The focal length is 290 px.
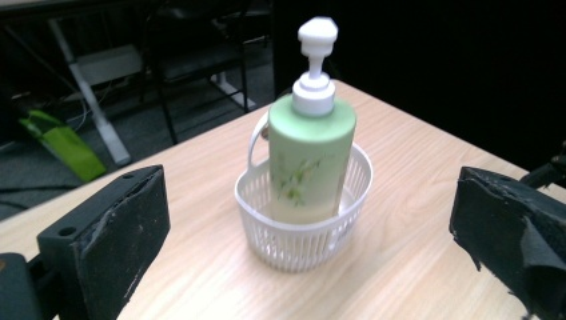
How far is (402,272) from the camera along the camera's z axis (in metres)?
0.342

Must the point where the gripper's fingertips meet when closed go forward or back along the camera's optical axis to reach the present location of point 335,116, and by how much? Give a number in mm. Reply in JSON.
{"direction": "forward", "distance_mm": 134}

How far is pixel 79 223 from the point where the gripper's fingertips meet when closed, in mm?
75

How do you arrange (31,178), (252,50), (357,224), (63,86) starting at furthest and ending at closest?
(252,50)
(63,86)
(31,178)
(357,224)

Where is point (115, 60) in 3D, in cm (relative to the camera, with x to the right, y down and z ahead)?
(-84.9, -50.6, 145.7)

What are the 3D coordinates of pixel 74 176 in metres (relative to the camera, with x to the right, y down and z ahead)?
(-0.978, 0.077, 1.346)

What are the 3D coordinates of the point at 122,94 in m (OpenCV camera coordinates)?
(-1.052, -0.434, 1.884)

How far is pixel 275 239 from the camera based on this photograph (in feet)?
0.960

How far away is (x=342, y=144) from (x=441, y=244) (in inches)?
9.17

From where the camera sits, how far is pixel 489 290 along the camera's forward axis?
1.073ft

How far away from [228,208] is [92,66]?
1.429 metres

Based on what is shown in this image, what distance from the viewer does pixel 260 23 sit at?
2371 millimetres

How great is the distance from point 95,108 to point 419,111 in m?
1.612

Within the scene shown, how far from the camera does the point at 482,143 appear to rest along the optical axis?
118.5cm

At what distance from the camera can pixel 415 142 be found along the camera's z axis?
52.9cm

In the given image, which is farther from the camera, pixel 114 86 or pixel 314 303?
pixel 114 86

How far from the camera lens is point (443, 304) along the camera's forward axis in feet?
1.033

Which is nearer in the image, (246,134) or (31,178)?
(246,134)

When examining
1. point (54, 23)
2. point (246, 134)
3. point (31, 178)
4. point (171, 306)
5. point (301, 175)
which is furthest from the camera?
point (31, 178)

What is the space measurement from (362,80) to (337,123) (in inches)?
52.78

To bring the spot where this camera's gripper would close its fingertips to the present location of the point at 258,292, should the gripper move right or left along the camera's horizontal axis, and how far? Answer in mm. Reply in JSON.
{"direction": "left", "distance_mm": 37}

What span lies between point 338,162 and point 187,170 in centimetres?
29.8

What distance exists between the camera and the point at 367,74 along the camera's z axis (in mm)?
1433

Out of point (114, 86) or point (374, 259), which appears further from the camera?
point (114, 86)

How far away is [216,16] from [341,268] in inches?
45.52

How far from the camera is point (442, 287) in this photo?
1.079ft

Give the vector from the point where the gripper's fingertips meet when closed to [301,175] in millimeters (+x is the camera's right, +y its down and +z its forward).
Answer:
(6, 6, 145)
